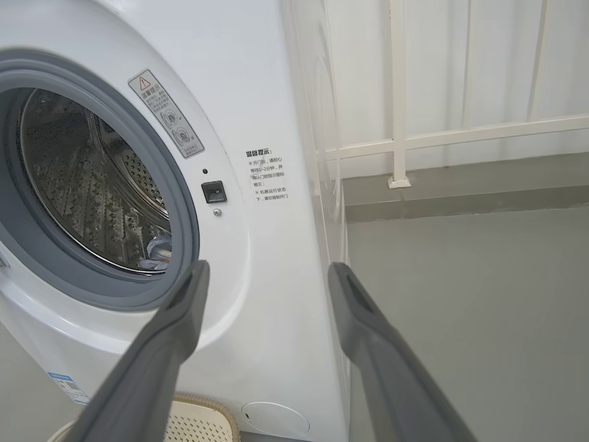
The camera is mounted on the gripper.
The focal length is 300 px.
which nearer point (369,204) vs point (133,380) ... point (133,380)
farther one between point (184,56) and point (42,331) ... point (42,331)
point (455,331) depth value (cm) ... 63.6
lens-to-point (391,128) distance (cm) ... 98.5
